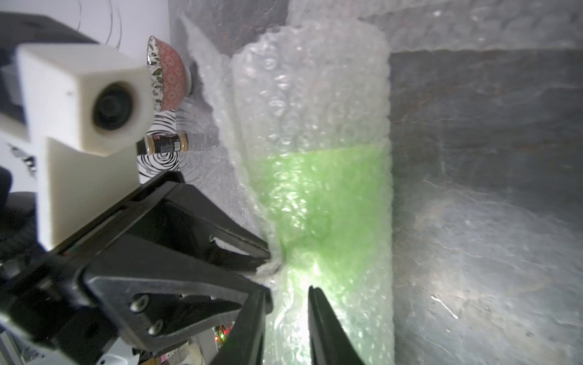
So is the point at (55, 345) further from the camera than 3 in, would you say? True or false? True.
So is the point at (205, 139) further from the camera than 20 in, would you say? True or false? False.
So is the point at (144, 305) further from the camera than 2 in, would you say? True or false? True.
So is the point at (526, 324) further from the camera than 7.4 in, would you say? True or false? False.
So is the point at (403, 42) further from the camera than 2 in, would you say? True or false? True.
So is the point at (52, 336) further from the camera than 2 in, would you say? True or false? True.
